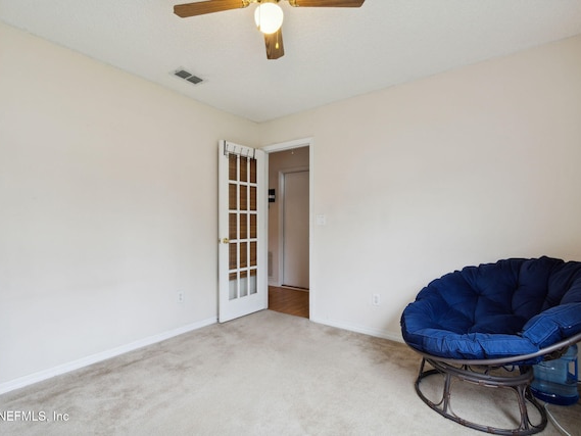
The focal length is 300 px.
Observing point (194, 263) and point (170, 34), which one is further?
point (194, 263)

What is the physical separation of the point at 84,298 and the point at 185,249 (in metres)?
1.01

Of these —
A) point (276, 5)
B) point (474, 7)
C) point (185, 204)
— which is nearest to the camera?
point (276, 5)

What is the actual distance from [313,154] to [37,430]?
3.20 meters

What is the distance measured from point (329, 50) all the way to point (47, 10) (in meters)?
1.92

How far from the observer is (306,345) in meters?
2.85

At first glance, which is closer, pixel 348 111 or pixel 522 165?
pixel 522 165

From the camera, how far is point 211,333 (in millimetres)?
3157

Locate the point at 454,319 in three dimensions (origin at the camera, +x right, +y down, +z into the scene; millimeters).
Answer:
(1190, 734, 2243)

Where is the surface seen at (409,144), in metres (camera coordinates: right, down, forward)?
(1.14, -0.71, 2.95)

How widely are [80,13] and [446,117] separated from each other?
2.91m

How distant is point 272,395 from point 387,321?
1.51 metres

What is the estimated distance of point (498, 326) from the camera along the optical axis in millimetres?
2039

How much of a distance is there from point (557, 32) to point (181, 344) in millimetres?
3918

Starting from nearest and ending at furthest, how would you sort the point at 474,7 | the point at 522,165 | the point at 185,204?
the point at 474,7
the point at 522,165
the point at 185,204

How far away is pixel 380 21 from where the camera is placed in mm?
2055

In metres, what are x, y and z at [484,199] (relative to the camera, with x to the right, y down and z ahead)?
(1.62, -0.15, 2.59)

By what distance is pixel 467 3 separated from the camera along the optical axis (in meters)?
1.91

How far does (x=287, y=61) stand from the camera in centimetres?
255

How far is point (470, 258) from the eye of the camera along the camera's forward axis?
104 inches

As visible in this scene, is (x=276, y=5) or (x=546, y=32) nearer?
(x=276, y=5)

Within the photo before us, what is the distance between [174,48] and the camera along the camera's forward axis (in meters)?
2.34

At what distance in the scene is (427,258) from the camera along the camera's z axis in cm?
285
